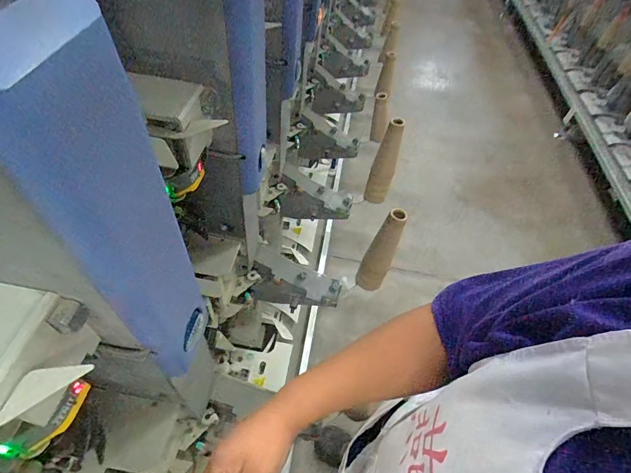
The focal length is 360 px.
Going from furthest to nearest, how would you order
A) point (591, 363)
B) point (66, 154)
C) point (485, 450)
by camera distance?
point (66, 154) → point (485, 450) → point (591, 363)

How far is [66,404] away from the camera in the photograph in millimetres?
323

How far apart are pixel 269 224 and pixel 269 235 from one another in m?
0.044

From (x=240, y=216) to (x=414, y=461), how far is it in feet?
1.732

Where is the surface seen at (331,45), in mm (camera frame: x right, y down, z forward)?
(76, -910, 1699)

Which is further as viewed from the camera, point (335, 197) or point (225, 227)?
point (335, 197)

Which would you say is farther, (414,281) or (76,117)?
(414,281)

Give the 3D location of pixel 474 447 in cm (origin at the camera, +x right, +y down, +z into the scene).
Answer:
(9.9, 13.2, 22.3)

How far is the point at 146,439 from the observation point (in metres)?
0.515

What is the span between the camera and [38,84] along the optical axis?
0.208m

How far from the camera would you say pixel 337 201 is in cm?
112.1

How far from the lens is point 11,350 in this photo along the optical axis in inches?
9.88

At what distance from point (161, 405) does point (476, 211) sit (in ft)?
5.940

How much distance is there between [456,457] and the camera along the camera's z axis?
229 millimetres

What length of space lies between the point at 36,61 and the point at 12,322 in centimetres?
18.3

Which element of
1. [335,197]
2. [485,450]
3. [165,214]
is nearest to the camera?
[485,450]

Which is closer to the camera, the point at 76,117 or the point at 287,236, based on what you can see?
the point at 76,117

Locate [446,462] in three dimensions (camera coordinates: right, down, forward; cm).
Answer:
(8.6, 14.7, 23.3)

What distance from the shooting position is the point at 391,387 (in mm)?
379

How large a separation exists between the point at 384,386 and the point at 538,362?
7.40 inches

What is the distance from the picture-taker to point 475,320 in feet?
1.162

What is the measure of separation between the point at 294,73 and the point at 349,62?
1024mm

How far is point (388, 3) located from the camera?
2.074 metres
